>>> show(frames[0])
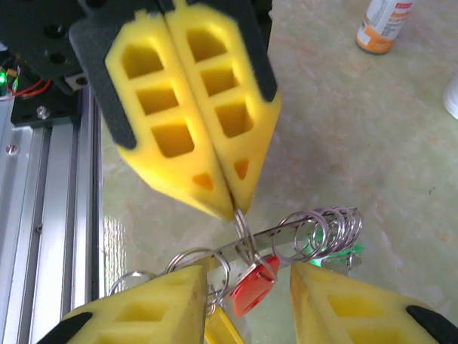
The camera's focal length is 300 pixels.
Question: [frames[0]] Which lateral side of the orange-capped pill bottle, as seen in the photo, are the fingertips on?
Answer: Left

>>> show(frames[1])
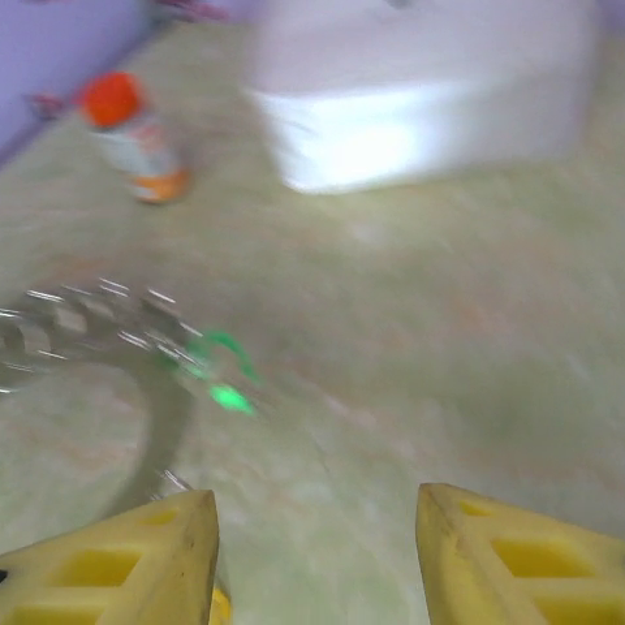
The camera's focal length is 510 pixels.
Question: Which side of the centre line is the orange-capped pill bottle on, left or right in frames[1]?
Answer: Left

